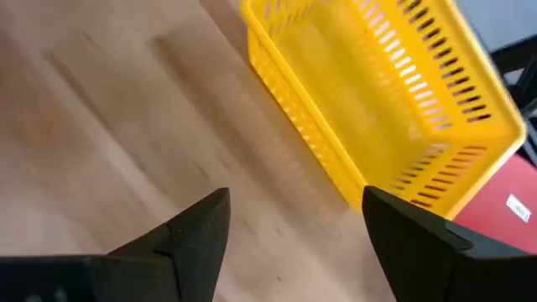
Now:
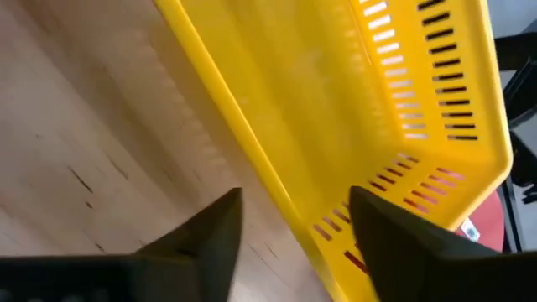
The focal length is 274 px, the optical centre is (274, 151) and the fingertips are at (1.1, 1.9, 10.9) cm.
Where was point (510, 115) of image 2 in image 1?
[522, 103]
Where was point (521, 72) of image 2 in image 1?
[528, 68]
